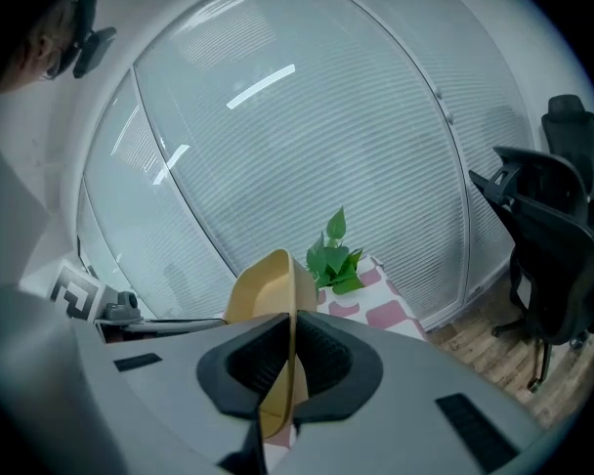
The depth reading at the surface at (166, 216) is 56.9cm.
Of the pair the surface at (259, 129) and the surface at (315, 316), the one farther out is the surface at (259, 129).
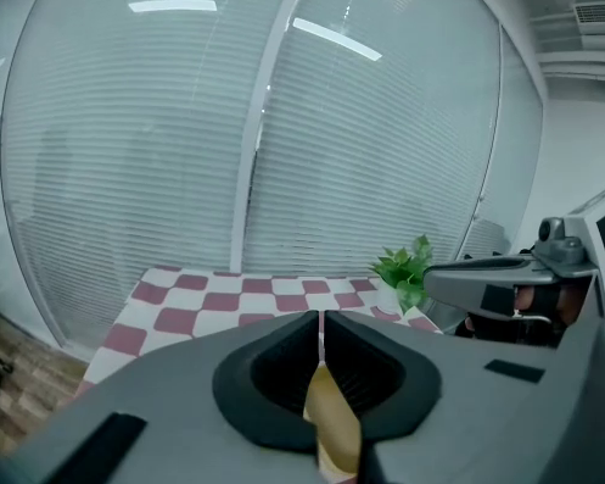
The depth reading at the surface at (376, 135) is 48.3cm.
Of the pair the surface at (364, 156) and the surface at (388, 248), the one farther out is the surface at (388, 248).
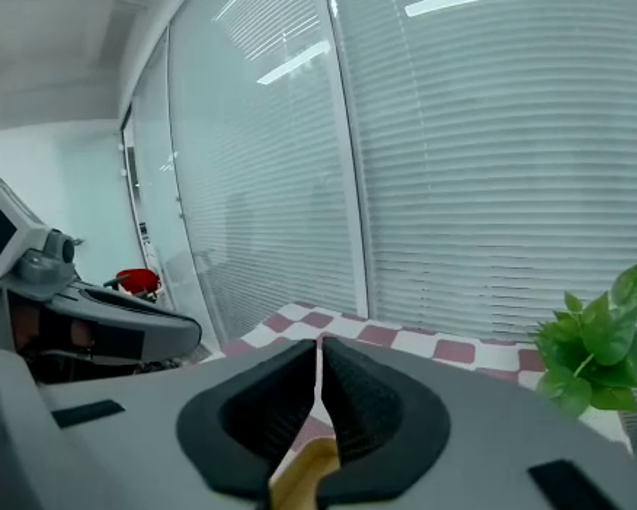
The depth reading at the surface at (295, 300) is 77.7cm.
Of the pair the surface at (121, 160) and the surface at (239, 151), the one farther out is the surface at (121, 160).
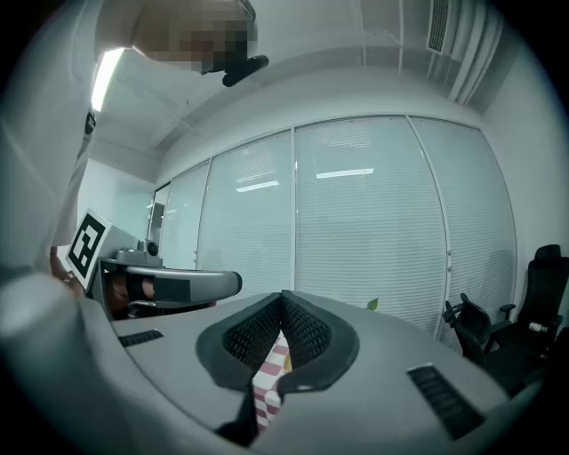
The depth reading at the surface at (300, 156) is 109.0cm.
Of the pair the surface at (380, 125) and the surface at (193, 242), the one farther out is the surface at (193, 242).
